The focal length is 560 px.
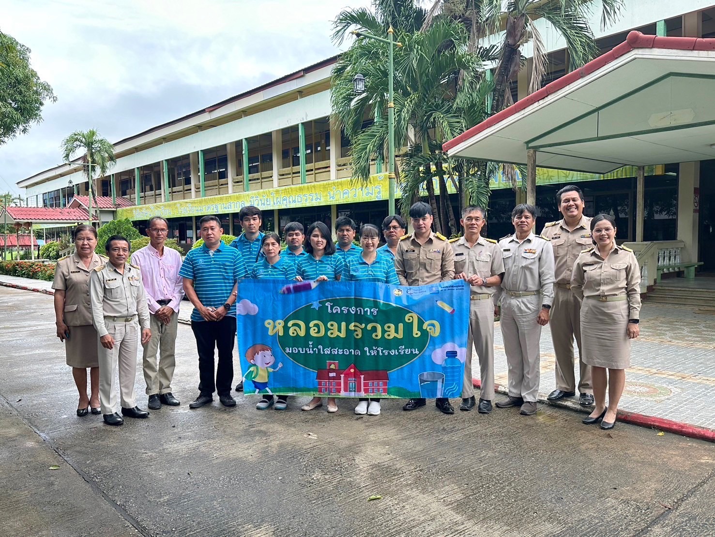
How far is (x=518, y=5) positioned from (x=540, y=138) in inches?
146

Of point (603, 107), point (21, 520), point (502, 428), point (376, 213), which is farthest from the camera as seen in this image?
point (376, 213)

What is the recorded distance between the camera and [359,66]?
1392 cm

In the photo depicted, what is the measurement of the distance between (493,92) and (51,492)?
12387 mm

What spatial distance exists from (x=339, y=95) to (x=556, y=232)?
33.0ft

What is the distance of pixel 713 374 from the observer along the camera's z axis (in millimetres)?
5988

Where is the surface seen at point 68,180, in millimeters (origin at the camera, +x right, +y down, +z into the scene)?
(-24801, -7553, 47938)

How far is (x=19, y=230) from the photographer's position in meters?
43.9

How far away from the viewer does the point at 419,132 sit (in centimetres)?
1335

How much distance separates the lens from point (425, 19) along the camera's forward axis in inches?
538

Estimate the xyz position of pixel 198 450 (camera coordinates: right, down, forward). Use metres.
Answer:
(-1.20, 1.37, 4.20)

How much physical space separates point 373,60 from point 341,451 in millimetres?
11984

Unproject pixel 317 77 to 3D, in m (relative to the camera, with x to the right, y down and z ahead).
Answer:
(-1.73, -8.20, 24.02)

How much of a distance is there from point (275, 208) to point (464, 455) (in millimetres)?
23453

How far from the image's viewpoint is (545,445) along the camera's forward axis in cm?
418

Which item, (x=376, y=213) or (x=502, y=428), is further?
(x=376, y=213)

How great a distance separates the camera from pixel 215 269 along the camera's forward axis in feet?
17.0

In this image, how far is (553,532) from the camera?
2.96 meters

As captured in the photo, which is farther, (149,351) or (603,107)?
(603,107)

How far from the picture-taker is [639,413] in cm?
474

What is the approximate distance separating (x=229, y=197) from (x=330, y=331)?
2494cm

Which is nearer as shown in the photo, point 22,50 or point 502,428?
point 502,428

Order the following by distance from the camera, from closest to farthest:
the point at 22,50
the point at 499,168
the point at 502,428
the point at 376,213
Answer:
the point at 502,428 → the point at 499,168 → the point at 22,50 → the point at 376,213
